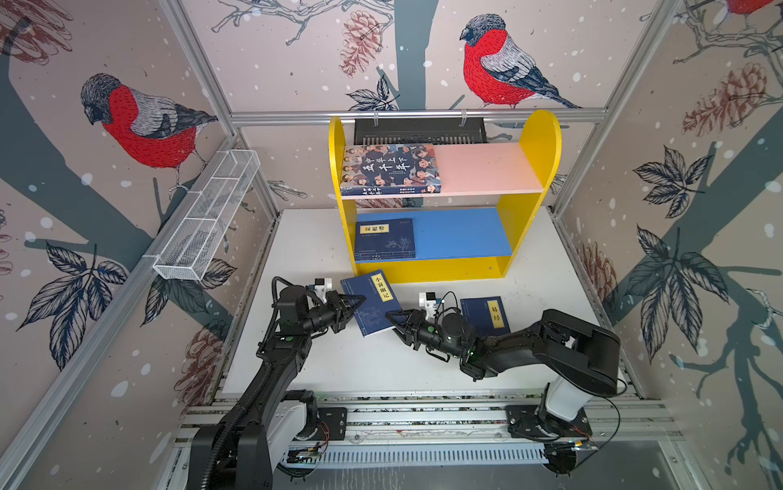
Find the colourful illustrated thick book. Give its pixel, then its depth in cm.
(369, 169), 72.3 cm
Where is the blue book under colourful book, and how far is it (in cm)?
(380, 239), 92.8 cm
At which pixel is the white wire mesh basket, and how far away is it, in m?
(185, 254), 0.706 m
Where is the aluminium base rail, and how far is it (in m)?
(385, 432), 0.735 m
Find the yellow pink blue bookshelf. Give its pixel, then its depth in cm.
(487, 200), 125.2 cm
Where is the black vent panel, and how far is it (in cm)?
(388, 131), 95.5 cm
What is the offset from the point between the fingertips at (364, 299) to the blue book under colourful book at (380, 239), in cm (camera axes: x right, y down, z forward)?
3.4, -16.1, 12.6
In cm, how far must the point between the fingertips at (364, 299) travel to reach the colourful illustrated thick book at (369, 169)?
34.5
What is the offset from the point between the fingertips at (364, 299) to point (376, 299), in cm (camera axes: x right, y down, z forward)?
3.2, -0.1, 0.0
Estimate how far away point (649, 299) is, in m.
0.797
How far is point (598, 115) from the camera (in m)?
0.929
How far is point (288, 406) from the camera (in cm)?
62.3
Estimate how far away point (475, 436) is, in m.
0.733
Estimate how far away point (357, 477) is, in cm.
67.6
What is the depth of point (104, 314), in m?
0.552
